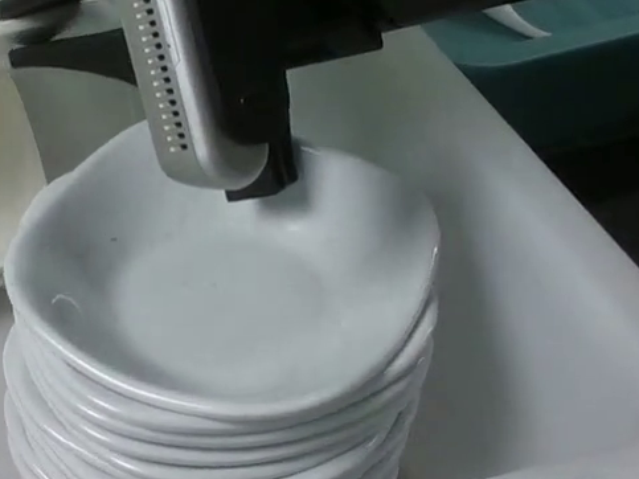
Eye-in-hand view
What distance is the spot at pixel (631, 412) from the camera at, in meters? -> The camera is 0.346 m from the spot at pixel (631, 412).
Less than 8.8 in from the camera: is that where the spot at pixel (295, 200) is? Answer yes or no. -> no
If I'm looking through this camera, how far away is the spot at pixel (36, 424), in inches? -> That's 14.3 in.
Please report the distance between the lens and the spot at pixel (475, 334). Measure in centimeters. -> About 41.4 cm.
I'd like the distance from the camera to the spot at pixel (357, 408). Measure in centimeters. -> The camera is 35.4 cm from the spot at pixel (357, 408).
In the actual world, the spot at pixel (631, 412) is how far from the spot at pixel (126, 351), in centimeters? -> About 15.1 cm apart.
